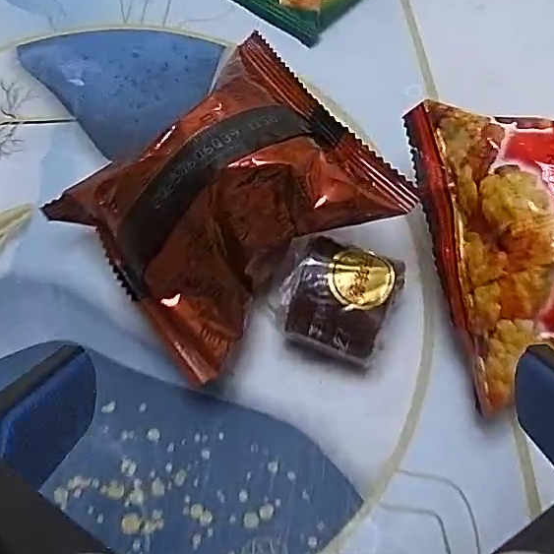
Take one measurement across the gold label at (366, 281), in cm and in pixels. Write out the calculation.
Actual size ≈ 2.0 cm
Edges: (330, 268), (391, 291)
Apparent size = √((391 − 330)² + (291 − 268)²) = 65 px
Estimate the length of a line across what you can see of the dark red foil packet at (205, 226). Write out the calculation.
Actual size ≈ 8.2 cm
Edges: (128, 293), (334, 117)
Apparent size = √((334 − 128)² + (293 − 117)²) = 271 px
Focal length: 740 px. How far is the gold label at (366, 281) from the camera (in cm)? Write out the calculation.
Distance = focal length × actual size ÷ apparent size = 740 × 2.0 ÷ 65 = 22.8 cm
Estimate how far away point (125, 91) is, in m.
0.289
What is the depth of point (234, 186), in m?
0.203
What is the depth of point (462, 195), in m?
0.219
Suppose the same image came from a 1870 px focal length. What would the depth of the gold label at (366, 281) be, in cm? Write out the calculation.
Distance = focal length × actual size ÷ apparent size = 1870 × 2.0 ÷ 65 = 57.5 cm
